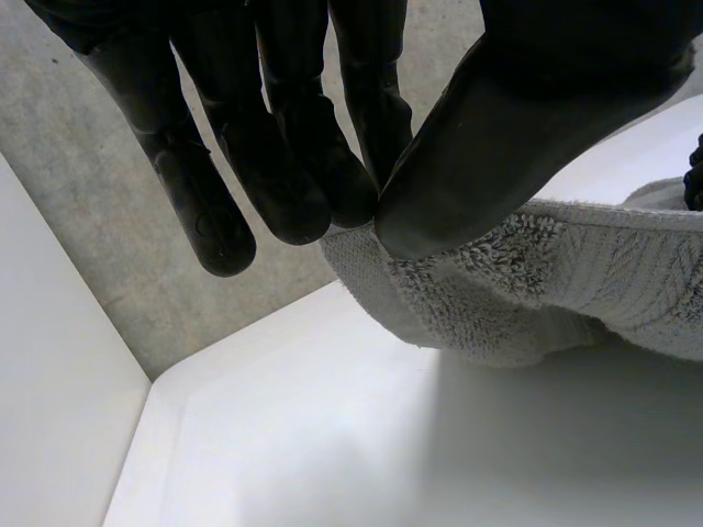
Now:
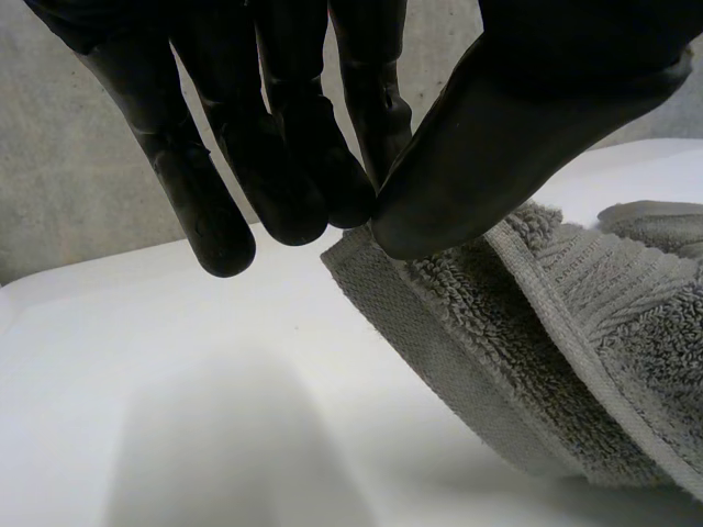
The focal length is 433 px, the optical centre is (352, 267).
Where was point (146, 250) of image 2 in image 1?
[255, 325]
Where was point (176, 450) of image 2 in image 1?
[367, 489]
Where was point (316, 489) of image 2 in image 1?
[491, 497]
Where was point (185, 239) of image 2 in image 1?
[283, 308]
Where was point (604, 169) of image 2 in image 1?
[652, 145]
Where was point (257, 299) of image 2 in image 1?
[374, 351]
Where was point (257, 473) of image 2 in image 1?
[439, 494]
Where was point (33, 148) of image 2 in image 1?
[152, 264]
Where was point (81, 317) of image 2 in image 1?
[234, 397]
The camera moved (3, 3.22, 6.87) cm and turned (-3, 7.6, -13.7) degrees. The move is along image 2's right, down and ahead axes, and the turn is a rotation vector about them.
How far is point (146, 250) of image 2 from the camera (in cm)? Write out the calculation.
Match in image 1: (255, 325)
Lens distortion: small
Without the rotation = (255, 325) rotated by (3, -7.6, 13.7) degrees = (185, 272)
Shift in x = 185 - 146 = 39 px
Pixels from centre = 185 - 352 = -167 px
Depth = (focal length · move right - pixels from centre · move ahead) / shift = (433 · 3 - (-167) · 6.87) / 39 = (1299 - (-1147.29)) / 39 = 2446.29 / 39 = 62.7 cm
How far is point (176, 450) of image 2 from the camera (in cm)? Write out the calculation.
Match in image 1: (367, 489)
Lens distortion: small
Without the rotation = (367, 489) rotated by (3, -7.6, 13.7) degrees = (260, 454)
Shift in x = 260 - 176 = 84 px
Pixels from centre = 260 - 352 = -92 px
Depth = (focal length · move right - pixels from centre · move ahead) / shift = (433 · 3 - (-92) · 6.87) / 84 = (1299 - (-632.04)) / 84 = 1931.04 / 84 = 23.0 cm
